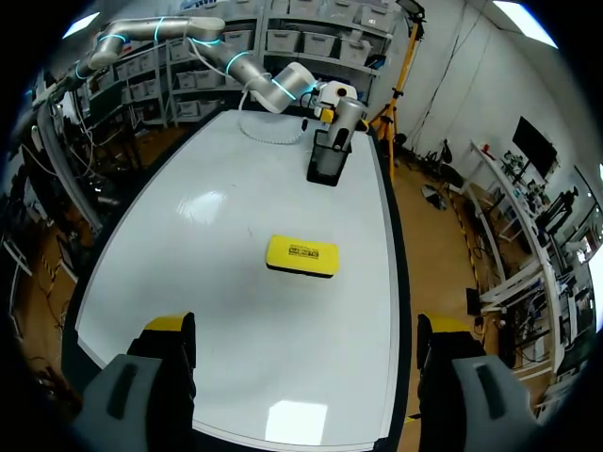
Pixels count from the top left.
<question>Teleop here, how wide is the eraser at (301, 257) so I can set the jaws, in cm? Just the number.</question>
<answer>4.9</answer>
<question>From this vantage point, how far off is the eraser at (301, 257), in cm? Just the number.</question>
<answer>29.7</answer>
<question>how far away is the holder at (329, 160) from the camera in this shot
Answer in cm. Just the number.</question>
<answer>38.8</answer>
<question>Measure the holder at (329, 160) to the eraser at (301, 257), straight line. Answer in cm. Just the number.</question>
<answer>21.2</answer>
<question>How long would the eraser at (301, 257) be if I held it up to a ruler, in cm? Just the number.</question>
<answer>11.1</answer>
